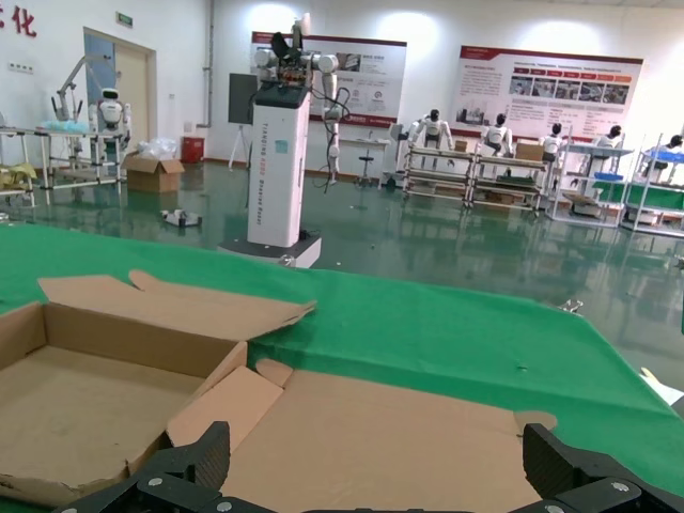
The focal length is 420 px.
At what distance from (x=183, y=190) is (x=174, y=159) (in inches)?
17.21

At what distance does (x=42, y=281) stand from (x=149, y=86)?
6.694m

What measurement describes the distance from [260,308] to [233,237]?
3.239 meters

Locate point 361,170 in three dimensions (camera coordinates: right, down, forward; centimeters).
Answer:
(28.2, -143.6, 679.3)

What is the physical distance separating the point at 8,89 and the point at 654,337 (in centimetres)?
647.0

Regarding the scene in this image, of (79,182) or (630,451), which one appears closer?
(630,451)

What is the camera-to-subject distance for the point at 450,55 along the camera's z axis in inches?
244.83

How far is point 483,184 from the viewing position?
236.66 inches

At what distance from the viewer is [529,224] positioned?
5310 millimetres

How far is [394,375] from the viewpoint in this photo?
50.0 centimetres

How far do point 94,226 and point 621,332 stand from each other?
414.2 cm

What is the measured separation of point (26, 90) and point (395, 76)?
188.86 inches

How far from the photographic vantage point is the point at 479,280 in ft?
10.884

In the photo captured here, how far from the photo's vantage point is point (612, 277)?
3.729m

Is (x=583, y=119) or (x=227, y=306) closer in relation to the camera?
(x=227, y=306)

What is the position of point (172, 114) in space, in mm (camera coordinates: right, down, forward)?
(-2694, -2264, 6530)

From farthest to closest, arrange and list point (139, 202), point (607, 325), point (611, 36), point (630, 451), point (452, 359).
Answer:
point (611, 36)
point (139, 202)
point (607, 325)
point (452, 359)
point (630, 451)

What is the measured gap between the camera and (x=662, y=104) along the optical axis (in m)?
5.831

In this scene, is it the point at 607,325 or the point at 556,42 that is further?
the point at 556,42

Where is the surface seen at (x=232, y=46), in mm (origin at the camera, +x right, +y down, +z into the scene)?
(-1789, -3400, 6645)

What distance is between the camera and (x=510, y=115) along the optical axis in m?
6.297

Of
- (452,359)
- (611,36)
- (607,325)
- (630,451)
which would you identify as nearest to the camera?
(630,451)

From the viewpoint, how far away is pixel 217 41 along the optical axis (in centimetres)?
671.3
